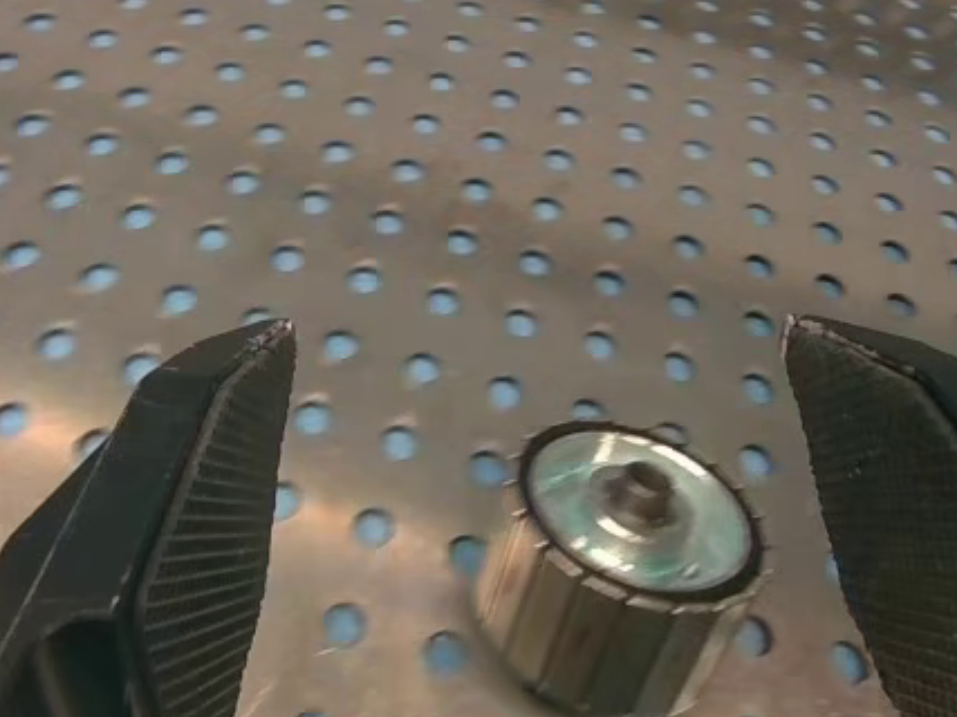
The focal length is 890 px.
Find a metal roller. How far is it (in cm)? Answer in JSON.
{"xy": [619, 581], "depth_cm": 11.7}
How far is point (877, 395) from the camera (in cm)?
8.3
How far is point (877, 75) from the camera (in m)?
0.261
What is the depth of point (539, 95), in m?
0.227
